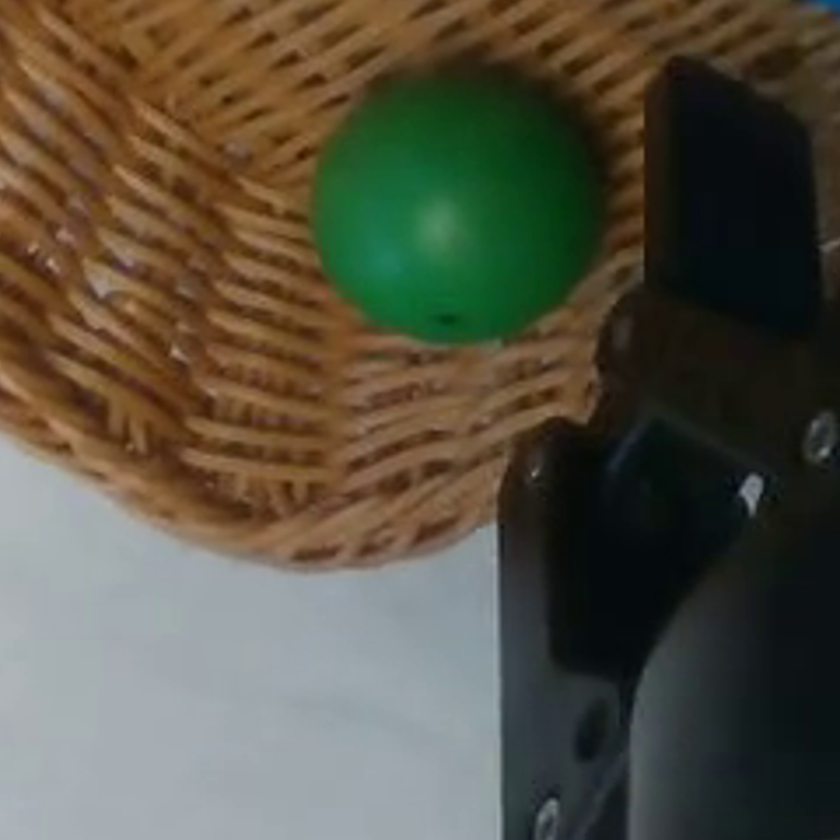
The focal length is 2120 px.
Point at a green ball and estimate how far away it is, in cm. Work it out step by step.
Pixel: (456, 204)
Edges: (313, 201), (607, 201)
Apparent size = 607 − 313 = 294 px
Actual size ≈ 4.5 cm
Depth = focal length × actual size / apparent size = 2120 × 4.5 / 294 = 32.4 cm
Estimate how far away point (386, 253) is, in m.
0.314
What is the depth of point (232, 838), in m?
0.527
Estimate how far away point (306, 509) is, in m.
0.353
